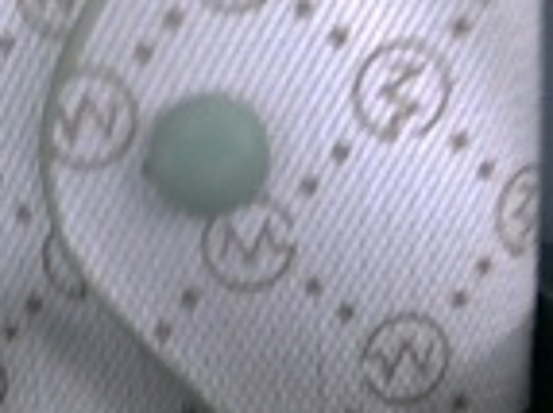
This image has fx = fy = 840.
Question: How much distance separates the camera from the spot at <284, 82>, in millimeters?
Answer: Approximately 64 millimeters.

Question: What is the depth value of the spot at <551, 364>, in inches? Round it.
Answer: Approximately 3 inches.

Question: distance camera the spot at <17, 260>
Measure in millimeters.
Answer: Approximately 68 millimeters.

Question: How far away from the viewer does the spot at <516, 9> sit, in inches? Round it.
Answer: Approximately 3 inches.

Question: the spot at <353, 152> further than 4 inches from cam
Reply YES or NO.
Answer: NO.

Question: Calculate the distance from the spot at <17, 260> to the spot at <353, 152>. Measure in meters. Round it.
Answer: Approximately 0.03 meters.

